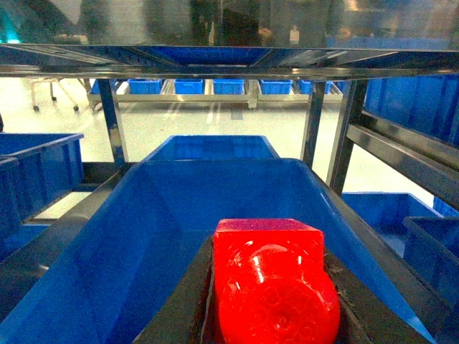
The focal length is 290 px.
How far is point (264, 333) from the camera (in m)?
0.063
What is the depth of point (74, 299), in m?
0.304
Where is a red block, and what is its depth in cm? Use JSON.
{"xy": [271, 284], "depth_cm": 6.4}
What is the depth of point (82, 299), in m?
0.319
